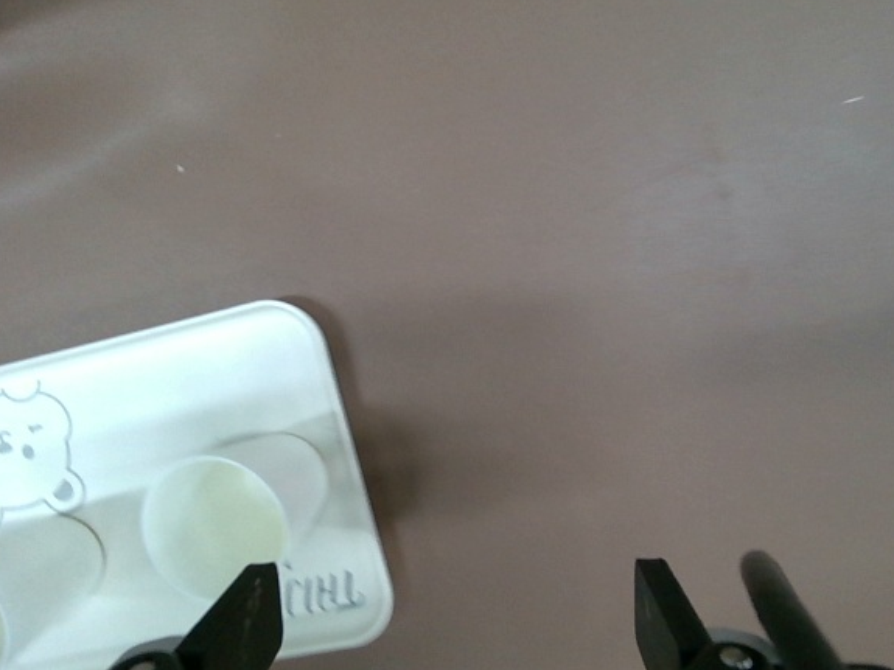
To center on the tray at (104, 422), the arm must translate left.
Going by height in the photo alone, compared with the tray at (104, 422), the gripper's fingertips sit lower.
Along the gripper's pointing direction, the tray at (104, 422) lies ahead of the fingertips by 21.8 centimeters.
